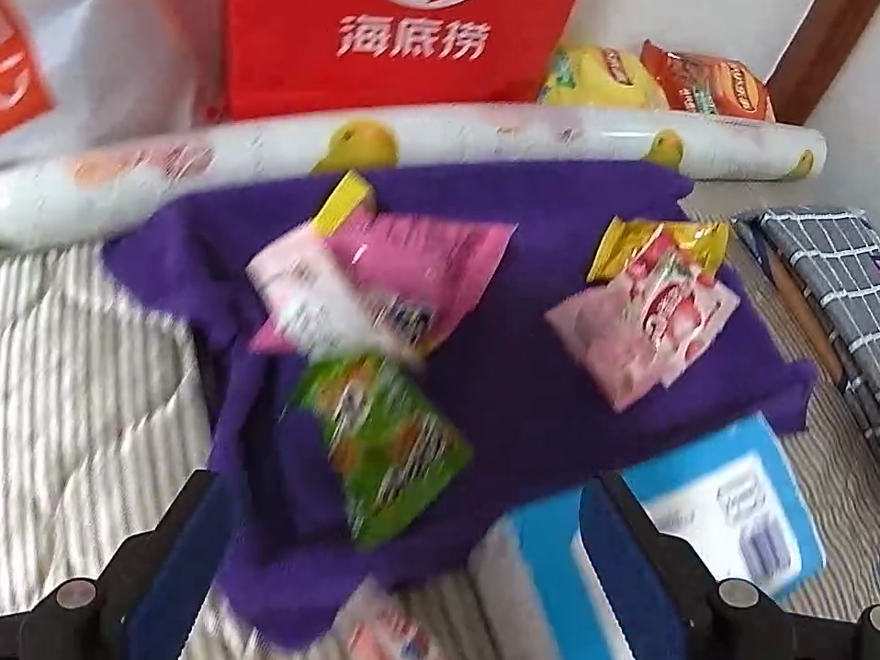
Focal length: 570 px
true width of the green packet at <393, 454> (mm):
49
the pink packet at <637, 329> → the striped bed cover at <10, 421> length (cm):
34.1
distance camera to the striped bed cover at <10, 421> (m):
0.228
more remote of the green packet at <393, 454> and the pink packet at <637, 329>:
pink packet
